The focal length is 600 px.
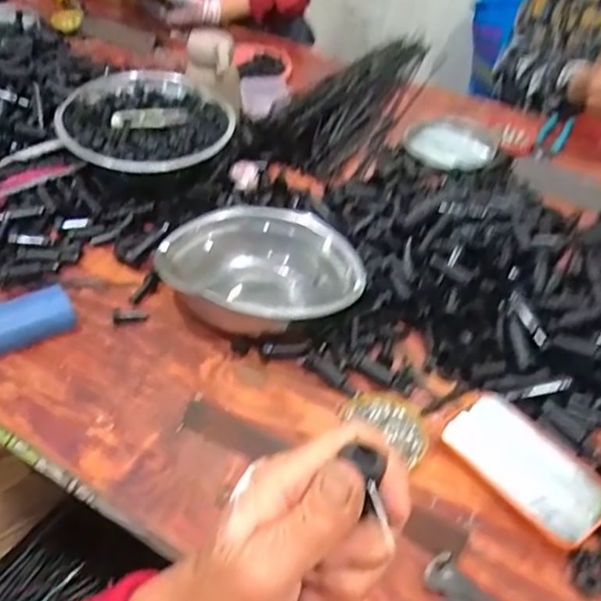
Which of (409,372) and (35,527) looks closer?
(409,372)

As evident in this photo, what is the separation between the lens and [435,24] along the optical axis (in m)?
1.878

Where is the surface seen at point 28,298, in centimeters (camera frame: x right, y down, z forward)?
(-28.7, -0.2, 62.5)

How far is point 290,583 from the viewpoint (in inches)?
9.28

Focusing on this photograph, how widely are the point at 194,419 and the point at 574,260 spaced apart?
0.517 m

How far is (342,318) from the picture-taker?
654 millimetres

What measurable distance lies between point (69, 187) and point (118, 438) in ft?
1.236

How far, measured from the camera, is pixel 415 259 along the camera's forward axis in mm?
712

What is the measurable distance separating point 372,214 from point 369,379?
246 mm

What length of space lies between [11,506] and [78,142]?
661 mm

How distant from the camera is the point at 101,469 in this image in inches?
20.66

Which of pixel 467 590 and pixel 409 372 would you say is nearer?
pixel 467 590

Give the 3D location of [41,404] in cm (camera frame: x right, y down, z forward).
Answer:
(-24.8, 10.0, 56.1)

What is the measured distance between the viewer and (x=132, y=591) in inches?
10.77

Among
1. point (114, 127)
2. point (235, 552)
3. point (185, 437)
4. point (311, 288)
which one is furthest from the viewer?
point (114, 127)

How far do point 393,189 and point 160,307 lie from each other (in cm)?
36.3

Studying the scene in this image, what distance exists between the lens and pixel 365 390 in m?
0.604

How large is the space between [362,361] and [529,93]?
31.89 inches

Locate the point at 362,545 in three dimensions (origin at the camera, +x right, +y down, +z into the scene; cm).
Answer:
(2.6, 10.1, 24.8)

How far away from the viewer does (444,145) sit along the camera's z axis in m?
0.960

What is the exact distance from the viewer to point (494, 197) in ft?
2.801

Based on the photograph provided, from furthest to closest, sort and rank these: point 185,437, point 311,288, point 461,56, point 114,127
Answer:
point 461,56
point 114,127
point 311,288
point 185,437
